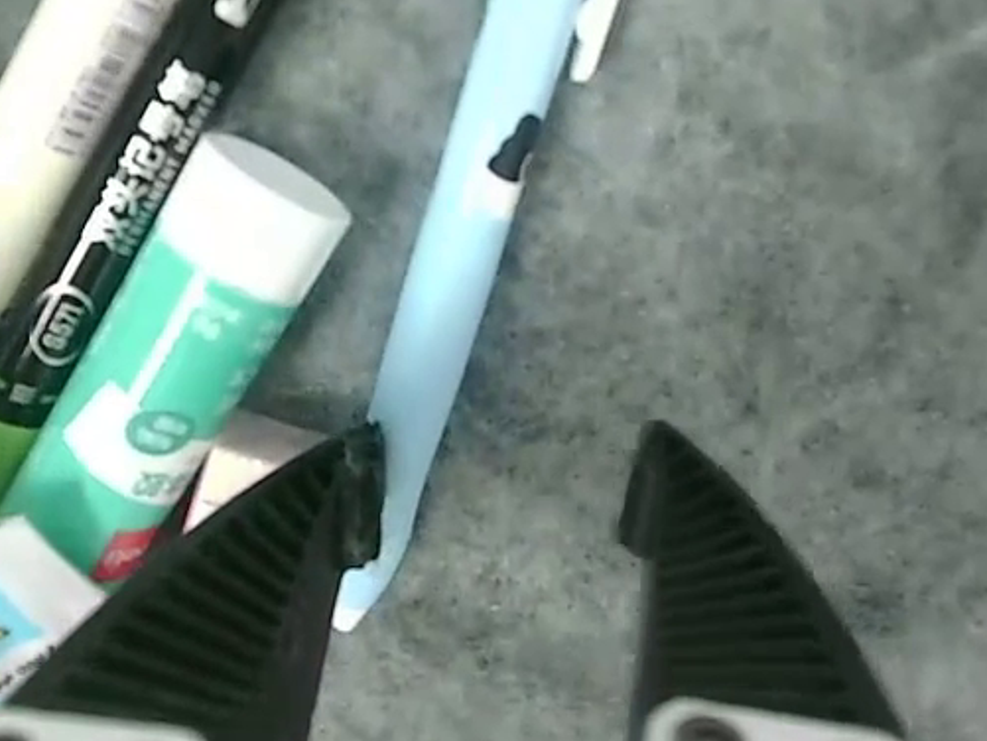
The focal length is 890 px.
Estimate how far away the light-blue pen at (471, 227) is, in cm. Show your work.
Real size ≈ 1.1 cm
Opposite edges: (425, 212), (506, 239)
Size in pixels = √((506 - 425)² + (239 - 212)²) = 85 px
Depth = focal length · real size / size in pixels = 890 · 1.1 / 85 = 11.5 cm
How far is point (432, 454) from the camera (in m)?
0.125
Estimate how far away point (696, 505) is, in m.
0.108
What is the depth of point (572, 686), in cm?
14.2
